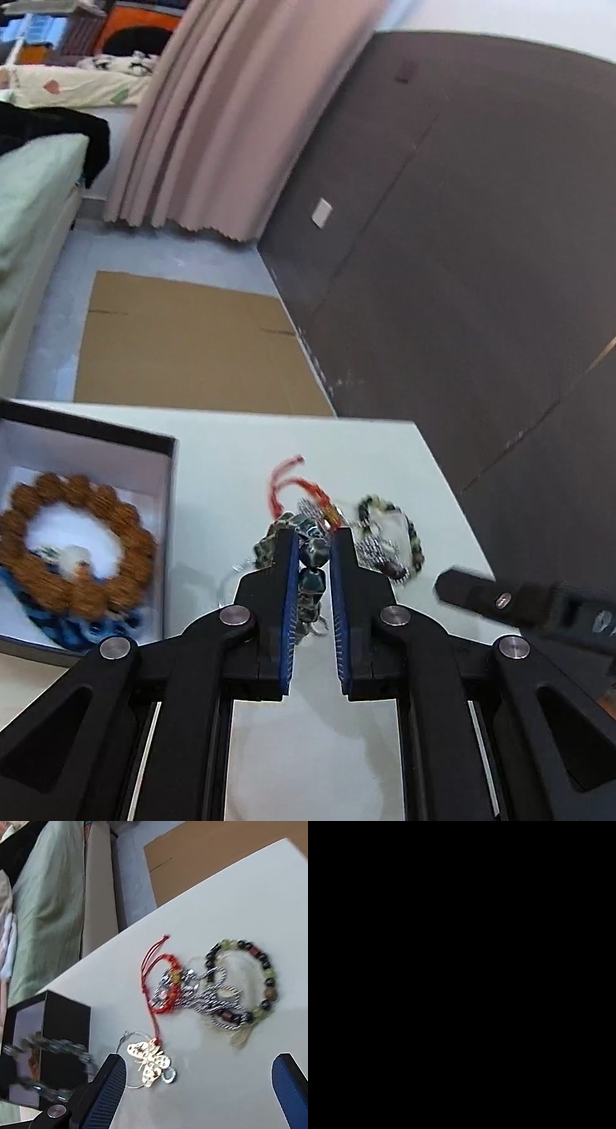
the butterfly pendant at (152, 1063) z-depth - 21.1 cm.
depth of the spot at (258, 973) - 17.9 cm.
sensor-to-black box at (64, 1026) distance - 24.6 cm.
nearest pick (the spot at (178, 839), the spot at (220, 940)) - The spot at (220, 940).
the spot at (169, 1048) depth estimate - 20.6 cm.
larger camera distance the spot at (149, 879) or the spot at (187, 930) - The spot at (149, 879).
